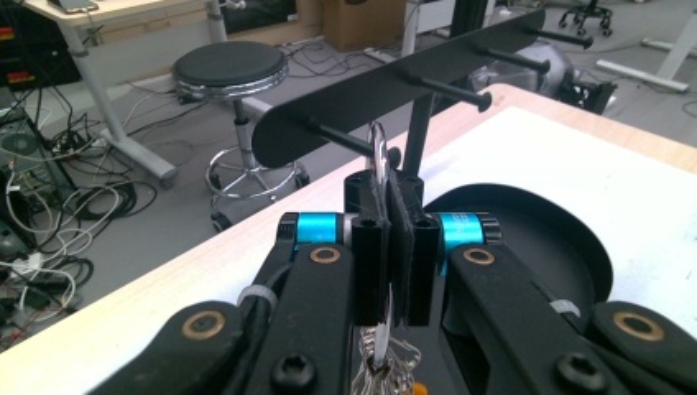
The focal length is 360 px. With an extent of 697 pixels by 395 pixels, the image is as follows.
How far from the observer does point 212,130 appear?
5.484 feet

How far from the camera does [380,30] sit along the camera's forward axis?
2411 millimetres

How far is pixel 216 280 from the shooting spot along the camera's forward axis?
307mm

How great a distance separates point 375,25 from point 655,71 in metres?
1.76

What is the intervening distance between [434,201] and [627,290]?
0.18m

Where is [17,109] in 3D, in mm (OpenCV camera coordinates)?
(-1082, -287, 1157)

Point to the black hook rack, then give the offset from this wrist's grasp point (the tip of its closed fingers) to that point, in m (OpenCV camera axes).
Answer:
(395, 94), offset (0.013, -0.057, 0.057)

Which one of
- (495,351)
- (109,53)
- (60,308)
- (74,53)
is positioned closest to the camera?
(495,351)

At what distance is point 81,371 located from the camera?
0.25 m

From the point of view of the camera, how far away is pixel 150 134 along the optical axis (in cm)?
164.2

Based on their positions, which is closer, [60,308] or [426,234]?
[426,234]

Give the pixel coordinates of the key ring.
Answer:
[378, 155]

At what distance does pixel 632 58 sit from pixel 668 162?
100.66 inches

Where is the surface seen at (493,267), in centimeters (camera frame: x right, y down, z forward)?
(2.8, 1.4, 6.9)

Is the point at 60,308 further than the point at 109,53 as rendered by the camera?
No

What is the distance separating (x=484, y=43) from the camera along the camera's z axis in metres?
0.21

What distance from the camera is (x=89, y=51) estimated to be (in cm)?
127.9

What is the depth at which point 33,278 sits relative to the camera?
1.04 meters

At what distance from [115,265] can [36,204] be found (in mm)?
415
